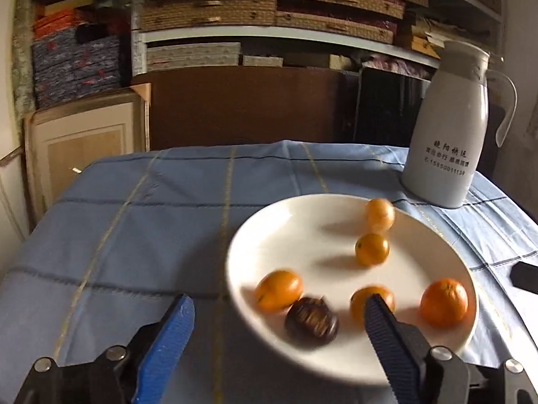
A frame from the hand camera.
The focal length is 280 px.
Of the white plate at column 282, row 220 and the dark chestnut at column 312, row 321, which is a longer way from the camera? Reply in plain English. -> For the white plate at column 282, row 220 versus the dark chestnut at column 312, row 321, the deeper object is the white plate.
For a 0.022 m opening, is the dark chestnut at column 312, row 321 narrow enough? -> no
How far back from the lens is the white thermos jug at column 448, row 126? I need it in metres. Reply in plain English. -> The distance from the camera to the white thermos jug at column 448, row 126 is 0.366 m.
